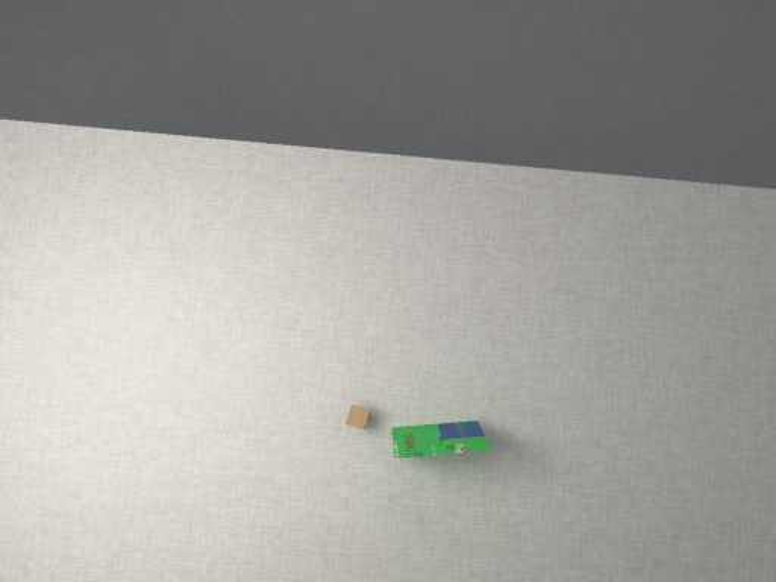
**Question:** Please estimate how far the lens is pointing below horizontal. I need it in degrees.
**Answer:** About 78 degrees.

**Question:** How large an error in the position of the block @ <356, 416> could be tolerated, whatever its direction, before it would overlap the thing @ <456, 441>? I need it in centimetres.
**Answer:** About 3 centimeters.

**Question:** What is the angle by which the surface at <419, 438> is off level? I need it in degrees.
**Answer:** About 68 degrees.

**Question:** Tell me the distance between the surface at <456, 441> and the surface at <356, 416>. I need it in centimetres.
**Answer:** About 14 centimeters.

